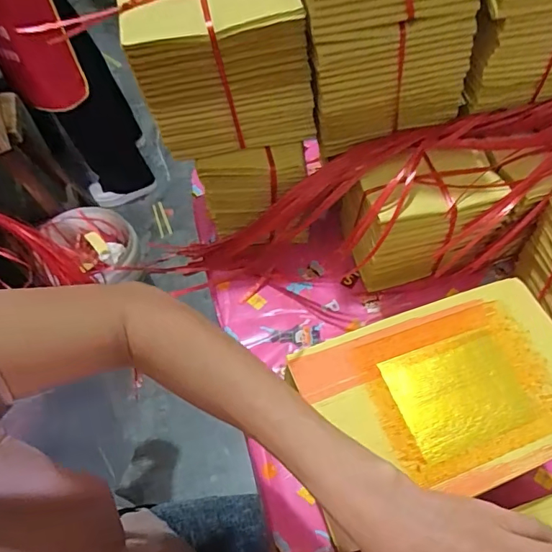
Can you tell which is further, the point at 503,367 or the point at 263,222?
the point at 263,222

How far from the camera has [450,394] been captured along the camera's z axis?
1.114ft

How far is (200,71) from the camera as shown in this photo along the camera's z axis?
47.9 centimetres

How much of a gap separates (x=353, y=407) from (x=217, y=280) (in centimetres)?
32.2

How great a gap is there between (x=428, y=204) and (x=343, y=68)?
0.510 ft

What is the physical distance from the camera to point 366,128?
1.759ft

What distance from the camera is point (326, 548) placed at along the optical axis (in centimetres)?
41.4

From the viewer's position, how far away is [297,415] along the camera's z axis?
0.293 m

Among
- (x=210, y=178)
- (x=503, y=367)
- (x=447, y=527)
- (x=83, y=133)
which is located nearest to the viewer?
(x=447, y=527)

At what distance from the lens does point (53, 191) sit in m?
1.592

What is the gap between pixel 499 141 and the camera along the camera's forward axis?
1.745 feet

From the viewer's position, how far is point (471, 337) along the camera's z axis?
14.47 inches

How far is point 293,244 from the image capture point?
0.632m

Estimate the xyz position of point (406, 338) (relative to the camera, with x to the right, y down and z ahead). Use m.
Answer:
(0.111, 0.053, 0.372)

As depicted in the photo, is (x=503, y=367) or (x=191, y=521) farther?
(x=191, y=521)

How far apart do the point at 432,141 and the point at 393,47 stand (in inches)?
3.93

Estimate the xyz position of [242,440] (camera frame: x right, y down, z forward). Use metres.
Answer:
(-0.089, 0.441, 1.190)

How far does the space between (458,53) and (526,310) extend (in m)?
0.276

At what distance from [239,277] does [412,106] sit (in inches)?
11.26

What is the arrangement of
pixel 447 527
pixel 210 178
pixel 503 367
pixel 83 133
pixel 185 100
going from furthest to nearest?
1. pixel 83 133
2. pixel 210 178
3. pixel 185 100
4. pixel 503 367
5. pixel 447 527

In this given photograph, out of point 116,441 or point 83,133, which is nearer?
point 116,441

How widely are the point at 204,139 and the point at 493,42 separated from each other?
0.312 metres

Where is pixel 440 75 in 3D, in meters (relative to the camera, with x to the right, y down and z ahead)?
(0.177, -0.206, 0.505)
